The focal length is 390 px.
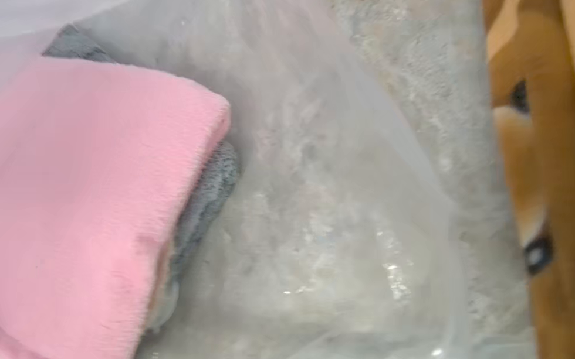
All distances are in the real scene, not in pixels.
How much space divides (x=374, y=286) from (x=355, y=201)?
5.6 centimetres

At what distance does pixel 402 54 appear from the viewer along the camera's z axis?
296 millimetres

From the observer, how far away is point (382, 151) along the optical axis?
28.3 centimetres

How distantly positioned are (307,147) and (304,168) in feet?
0.052

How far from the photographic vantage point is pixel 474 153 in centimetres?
25.5

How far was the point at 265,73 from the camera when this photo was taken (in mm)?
353

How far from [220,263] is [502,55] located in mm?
238

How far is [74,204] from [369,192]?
0.218 metres

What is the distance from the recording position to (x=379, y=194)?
0.275 meters

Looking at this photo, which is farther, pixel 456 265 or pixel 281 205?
pixel 281 205

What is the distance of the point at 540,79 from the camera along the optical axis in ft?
0.700

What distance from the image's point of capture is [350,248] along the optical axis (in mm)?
274

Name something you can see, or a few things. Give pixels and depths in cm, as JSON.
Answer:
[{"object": "pink blanket", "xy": [88, 225], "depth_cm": 27.8}]

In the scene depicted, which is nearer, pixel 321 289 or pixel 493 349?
pixel 493 349

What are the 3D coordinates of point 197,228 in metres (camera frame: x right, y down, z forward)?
(-0.074, 0.038, 0.318)

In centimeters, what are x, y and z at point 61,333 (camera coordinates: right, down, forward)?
(-15.6, 9.9, 26.2)

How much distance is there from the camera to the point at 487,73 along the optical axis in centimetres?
26.7

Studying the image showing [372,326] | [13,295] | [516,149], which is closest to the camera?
[516,149]
